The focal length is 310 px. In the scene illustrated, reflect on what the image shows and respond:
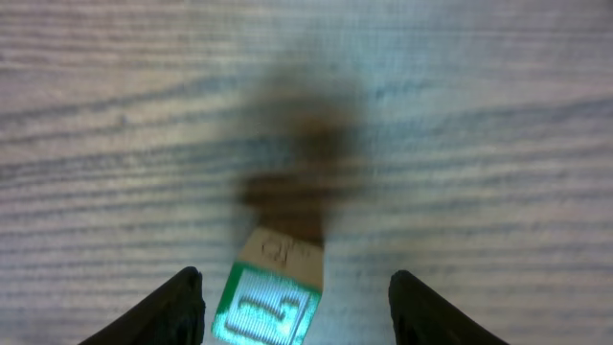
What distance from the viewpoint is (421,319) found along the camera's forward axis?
0.072 m

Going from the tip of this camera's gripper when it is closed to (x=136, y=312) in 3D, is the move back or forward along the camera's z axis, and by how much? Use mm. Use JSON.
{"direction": "back", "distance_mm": 29}

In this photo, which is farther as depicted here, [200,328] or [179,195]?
[179,195]

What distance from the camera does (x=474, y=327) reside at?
0.061 meters

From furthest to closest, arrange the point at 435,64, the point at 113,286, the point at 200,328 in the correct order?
the point at 113,286 → the point at 435,64 → the point at 200,328

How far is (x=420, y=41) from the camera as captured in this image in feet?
0.368

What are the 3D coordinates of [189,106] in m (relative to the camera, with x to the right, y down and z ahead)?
(-0.045, -0.025, 0.121)

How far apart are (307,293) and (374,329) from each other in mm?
55

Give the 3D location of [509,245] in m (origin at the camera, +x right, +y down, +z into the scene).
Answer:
(0.081, 0.029, 0.121)

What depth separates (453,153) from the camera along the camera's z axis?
0.385 feet

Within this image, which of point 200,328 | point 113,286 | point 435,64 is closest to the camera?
point 200,328

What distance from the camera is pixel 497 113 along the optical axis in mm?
114

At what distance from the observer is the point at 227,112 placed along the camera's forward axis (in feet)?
0.395

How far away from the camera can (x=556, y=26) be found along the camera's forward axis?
108mm

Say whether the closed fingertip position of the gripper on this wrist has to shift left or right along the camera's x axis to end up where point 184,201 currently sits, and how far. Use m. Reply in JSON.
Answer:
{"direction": "left", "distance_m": 0.049}

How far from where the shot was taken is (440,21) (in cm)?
11.1

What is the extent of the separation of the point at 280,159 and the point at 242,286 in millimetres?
49

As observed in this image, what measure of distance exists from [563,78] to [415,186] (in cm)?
6.5

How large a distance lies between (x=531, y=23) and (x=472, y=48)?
0.021m

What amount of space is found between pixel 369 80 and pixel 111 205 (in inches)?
4.57

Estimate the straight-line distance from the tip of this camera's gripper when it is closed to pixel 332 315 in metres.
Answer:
0.046

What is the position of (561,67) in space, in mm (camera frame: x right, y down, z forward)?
(93, -37, 110)

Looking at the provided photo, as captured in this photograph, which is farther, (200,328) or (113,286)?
(113,286)

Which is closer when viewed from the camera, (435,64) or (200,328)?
(200,328)

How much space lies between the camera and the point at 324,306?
13.0cm

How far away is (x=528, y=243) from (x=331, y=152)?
85 millimetres

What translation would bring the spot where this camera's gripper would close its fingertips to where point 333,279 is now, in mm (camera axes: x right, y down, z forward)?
(13, 10, 33)
